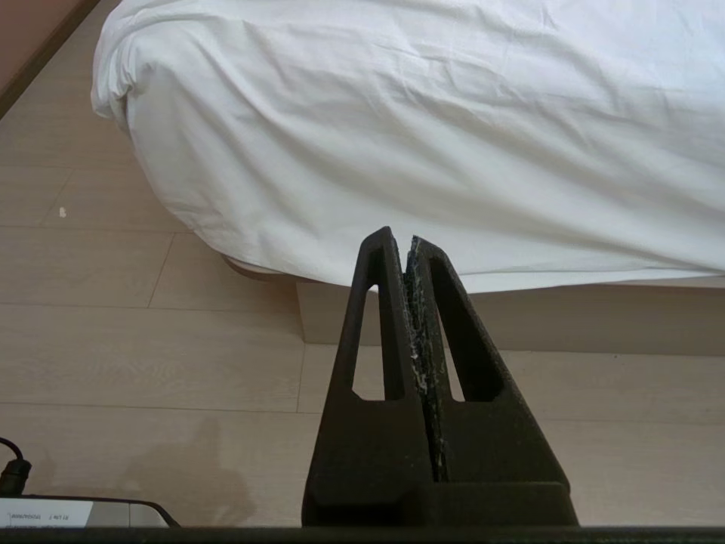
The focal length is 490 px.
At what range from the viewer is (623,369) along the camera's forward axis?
0.868m

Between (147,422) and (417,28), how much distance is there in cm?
69.5

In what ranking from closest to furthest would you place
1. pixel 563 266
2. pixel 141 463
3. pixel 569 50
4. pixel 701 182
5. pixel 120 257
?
pixel 569 50, pixel 701 182, pixel 563 266, pixel 141 463, pixel 120 257

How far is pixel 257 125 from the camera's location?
48.9 cm

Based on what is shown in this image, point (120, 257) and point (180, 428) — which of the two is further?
point (120, 257)

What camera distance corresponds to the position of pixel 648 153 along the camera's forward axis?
471 mm

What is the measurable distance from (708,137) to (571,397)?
515 mm

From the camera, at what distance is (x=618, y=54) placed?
0.440 m

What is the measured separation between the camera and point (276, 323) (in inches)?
35.57

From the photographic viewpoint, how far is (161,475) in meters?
0.735

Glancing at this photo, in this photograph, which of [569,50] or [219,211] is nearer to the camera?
[569,50]

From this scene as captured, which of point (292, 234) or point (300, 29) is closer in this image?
point (300, 29)

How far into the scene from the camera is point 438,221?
0.550m

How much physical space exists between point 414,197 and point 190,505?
54.6 centimetres

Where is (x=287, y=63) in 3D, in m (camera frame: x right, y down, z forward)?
(-0.070, -0.196, 0.461)

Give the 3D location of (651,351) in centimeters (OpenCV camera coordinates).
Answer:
(52.7, 14.5, 88.1)

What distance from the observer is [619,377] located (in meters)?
0.860

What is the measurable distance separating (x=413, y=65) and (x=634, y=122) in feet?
0.700

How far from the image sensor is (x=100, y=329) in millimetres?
894

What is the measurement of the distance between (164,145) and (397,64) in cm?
25.9

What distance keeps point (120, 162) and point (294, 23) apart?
2.918ft

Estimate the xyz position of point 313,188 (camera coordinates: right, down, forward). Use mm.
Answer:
(-53, -90, 532)

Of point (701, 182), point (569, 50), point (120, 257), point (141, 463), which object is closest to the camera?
point (569, 50)
